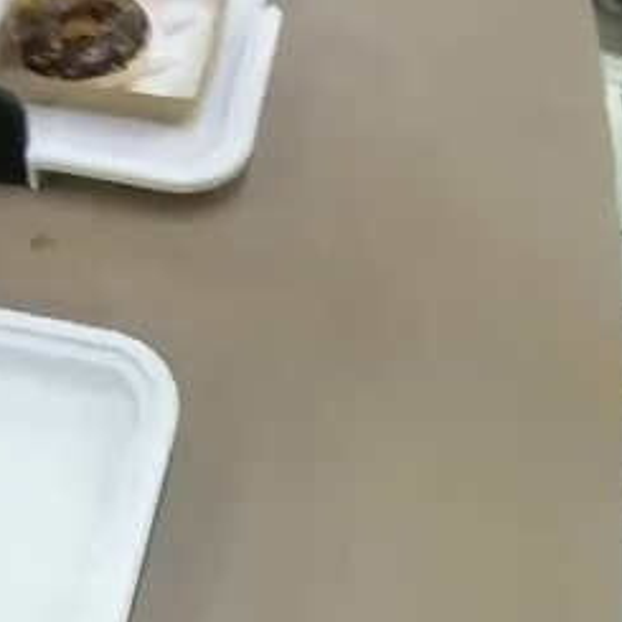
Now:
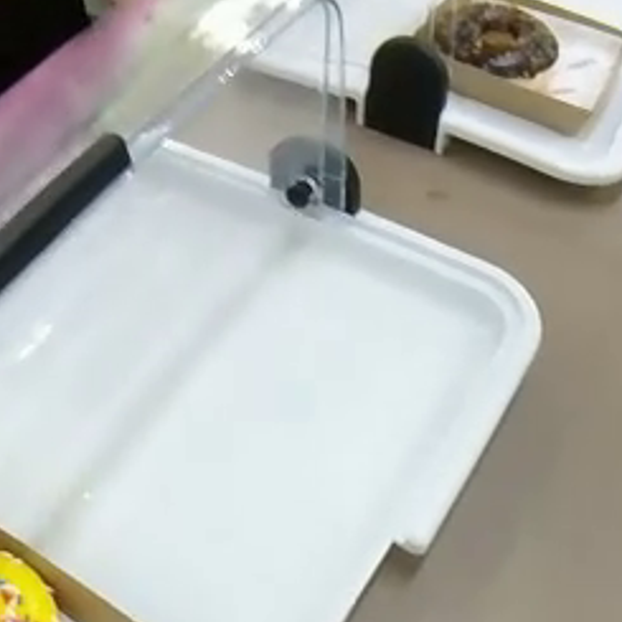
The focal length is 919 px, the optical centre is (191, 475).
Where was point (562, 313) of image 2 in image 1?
[200, 351]
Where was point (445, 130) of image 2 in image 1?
[35, 166]
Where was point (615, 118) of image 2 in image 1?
[225, 87]
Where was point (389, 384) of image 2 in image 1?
[30, 497]
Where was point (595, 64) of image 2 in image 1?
[194, 24]
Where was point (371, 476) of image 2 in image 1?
[35, 610]
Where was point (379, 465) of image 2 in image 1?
[40, 596]
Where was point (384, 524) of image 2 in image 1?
out of view
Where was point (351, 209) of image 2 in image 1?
out of view
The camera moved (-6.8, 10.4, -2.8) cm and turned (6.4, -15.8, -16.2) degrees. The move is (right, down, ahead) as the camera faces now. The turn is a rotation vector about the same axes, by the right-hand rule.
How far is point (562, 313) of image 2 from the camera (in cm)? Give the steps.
Match in image 1: (200, 351)
Lens distortion: too large to triangulate
Estimated depth ≈ 50.5 cm
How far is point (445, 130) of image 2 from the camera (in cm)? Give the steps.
Match in image 1: (35, 166)
Lens distortion: too large to triangulate
Estimated depth ≈ 55.8 cm
